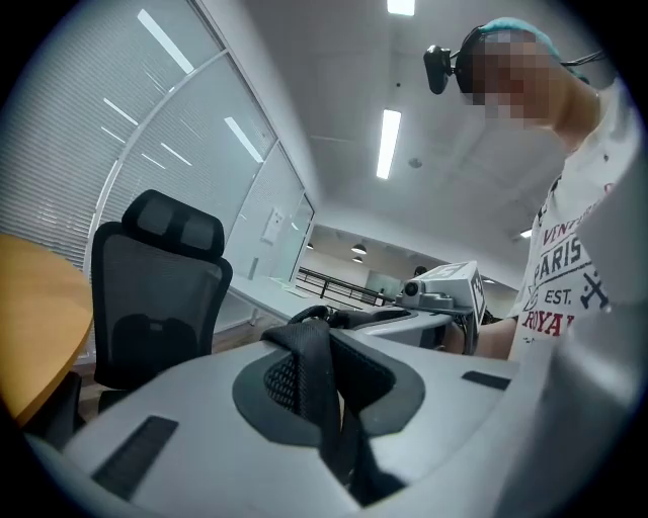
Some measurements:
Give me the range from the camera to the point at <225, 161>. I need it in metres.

1.01 meters

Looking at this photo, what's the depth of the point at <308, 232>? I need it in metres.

3.31 meters

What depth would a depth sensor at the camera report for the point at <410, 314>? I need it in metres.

0.14 meters

